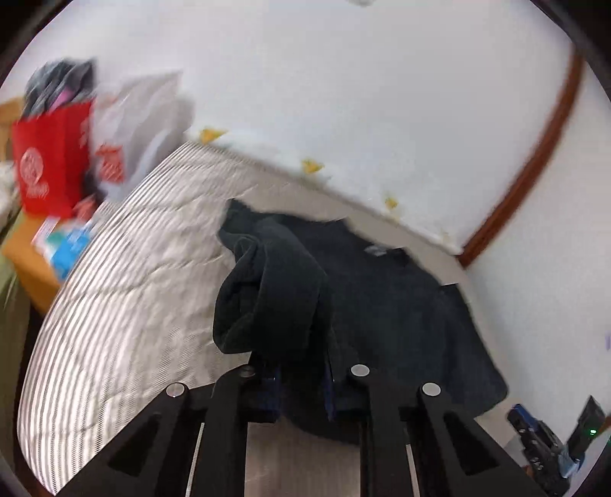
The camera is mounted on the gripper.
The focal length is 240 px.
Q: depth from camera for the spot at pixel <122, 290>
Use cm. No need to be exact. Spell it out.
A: Nineteen centimetres
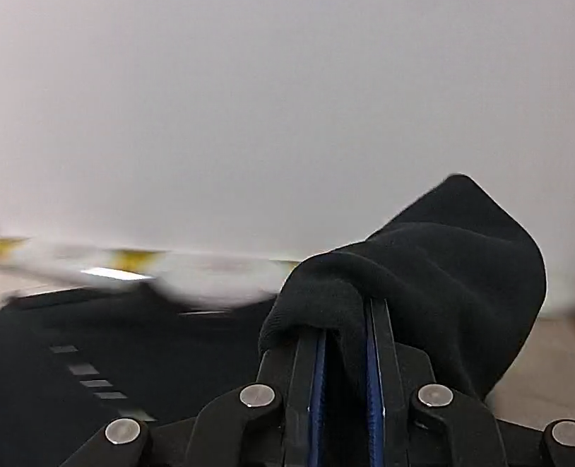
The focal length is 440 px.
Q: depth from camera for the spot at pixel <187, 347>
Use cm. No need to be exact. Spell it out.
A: Forty-eight centimetres
